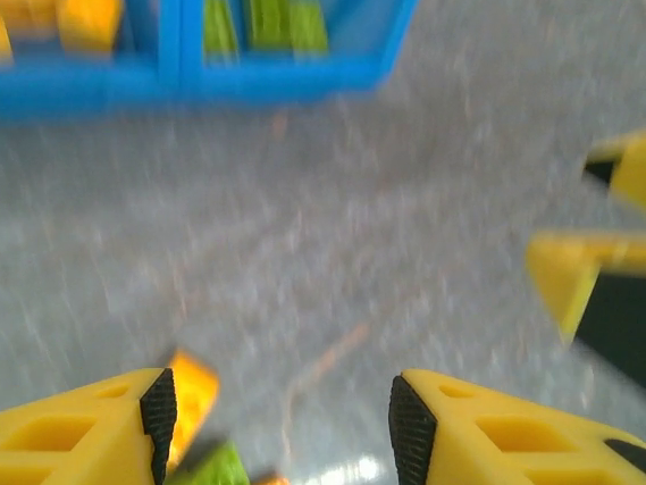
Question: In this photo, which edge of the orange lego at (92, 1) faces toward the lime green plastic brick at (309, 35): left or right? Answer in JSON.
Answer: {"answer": "right"}

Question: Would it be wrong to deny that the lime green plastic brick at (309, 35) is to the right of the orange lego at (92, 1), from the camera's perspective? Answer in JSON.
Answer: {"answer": "yes"}

